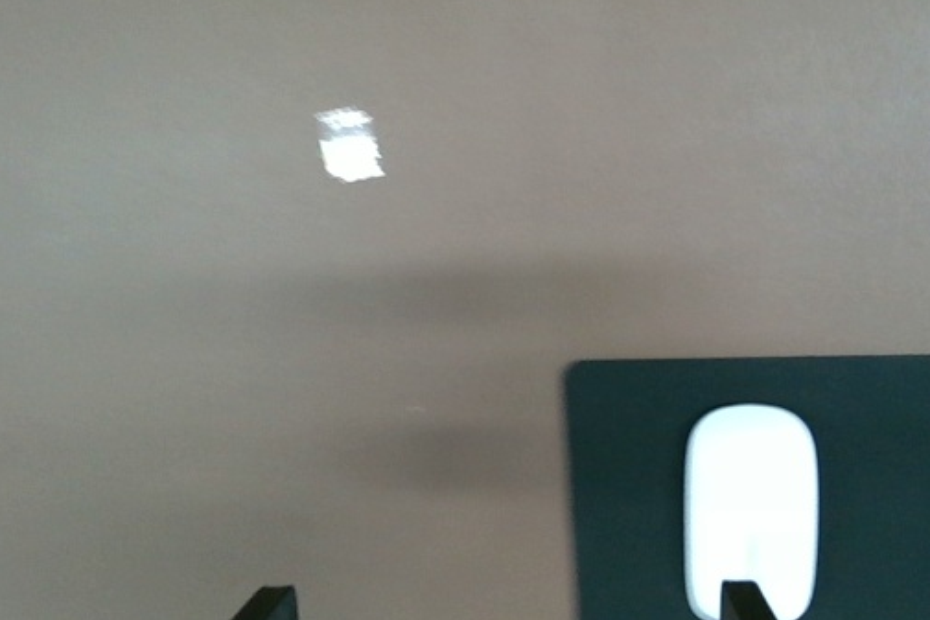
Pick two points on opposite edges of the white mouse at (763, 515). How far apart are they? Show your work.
Real size ≈ 6.1 cm
Edge pixels: (685, 515), (816, 515)
Apparent size = 816 - 685 = 131 px
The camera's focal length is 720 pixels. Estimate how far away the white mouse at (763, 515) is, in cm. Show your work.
Depth = focal length × real size / apparent size = 720 × 6.1 / 131 = 33.5 cm
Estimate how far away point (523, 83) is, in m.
0.322
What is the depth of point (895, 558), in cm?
33.7
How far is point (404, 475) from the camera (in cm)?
37.4
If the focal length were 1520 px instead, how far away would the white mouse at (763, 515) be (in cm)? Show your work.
Depth = focal length × real size / apparent size = 1520 × 6.1 / 131 = 70.8 cm
